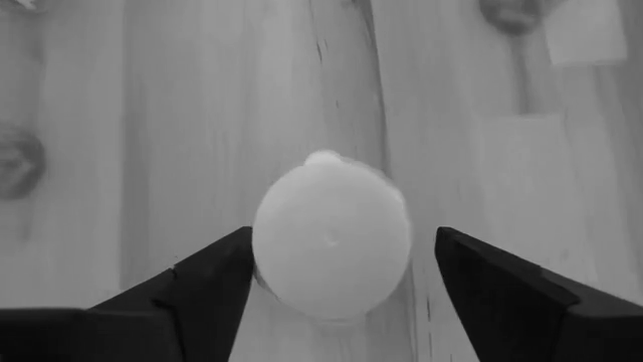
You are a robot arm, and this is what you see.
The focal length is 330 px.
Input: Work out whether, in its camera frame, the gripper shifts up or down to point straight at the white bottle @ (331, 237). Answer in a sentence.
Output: Seen from the hand camera, aiming at the white bottle @ (331, 237) calls for a shift up.
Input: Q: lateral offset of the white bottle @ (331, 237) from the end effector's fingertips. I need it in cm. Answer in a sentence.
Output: The lateral move that lines the hand up with the white bottle @ (331, 237) is 0.7 centimetres to the left.
